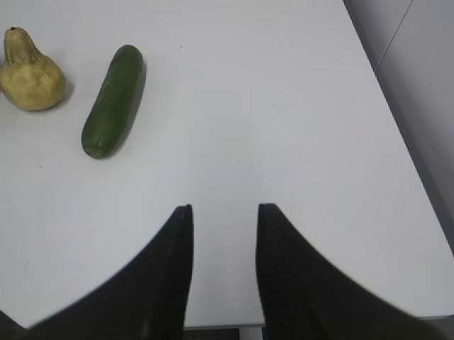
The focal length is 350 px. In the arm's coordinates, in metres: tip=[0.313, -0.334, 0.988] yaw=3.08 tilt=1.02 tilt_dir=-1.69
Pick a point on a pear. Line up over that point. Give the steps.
Pear: at (29, 74)
Where the gripper would land: (198, 327)
Offset right in the image: about -0.193 m
Offset up in the image: about 0.249 m
Image right, in the arm's axes = (cos(yaw), sin(yaw)) = (cos(3.08), sin(3.08)) = (-0.998, 0.062)
Image up, in the arm's axes = (-sin(yaw), cos(yaw)) = (-0.062, -0.998)
Move = offset right * image right + offset up * image up = -0.193 * (-0.998, 0.062) + 0.249 * (-0.062, -0.998) = (0.177, -0.260) m
New position = tip + move = (0.313, -0.334) + (0.177, -0.260) = (0.490, -0.594) m
Distance to move = sqrt(0.177^2 + (-0.260)^2) = 0.315 m
Already lined up (within 0.02 m)? 0.315 >= 0.02, so no
